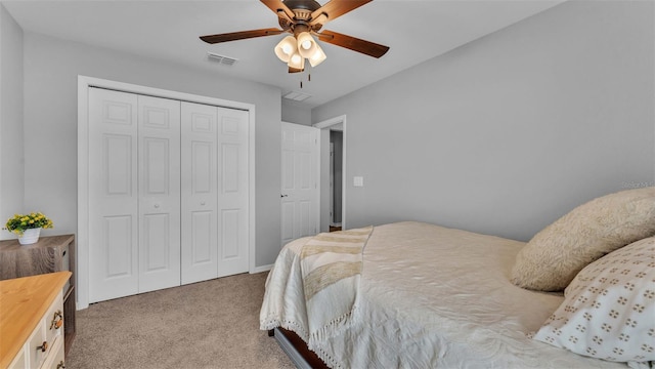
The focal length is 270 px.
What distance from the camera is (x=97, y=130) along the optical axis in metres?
2.45

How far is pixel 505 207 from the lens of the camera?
210 centimetres

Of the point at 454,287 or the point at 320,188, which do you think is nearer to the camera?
the point at 454,287

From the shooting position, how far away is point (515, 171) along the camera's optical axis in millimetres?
2035

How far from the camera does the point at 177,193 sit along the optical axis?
283 cm

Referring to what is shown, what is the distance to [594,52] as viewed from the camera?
5.46 ft

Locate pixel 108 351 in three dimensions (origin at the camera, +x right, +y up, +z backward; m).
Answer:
(-1.47, -1.12, -1.78)

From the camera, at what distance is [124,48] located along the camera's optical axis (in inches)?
96.3

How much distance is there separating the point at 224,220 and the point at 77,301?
140 cm

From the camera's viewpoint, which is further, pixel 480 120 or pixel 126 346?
pixel 480 120

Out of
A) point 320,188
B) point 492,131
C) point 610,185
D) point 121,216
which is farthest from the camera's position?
point 320,188

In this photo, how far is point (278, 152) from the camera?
11.4 feet

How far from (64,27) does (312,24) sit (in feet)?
6.93

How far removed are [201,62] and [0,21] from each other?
4.27ft

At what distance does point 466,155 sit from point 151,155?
3029 mm

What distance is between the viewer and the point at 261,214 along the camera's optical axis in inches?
132

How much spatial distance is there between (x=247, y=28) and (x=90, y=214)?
2.17 m

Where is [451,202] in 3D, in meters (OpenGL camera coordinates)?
(1.15, -0.17, -2.46)

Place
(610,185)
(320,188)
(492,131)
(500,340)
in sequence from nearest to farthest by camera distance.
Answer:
(500,340), (610,185), (492,131), (320,188)

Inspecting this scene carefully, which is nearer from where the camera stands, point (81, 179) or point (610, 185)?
point (610, 185)

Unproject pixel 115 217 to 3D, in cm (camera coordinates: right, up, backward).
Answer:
(-203, -32, -253)

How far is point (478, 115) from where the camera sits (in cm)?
226

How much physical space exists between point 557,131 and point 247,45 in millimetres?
2521
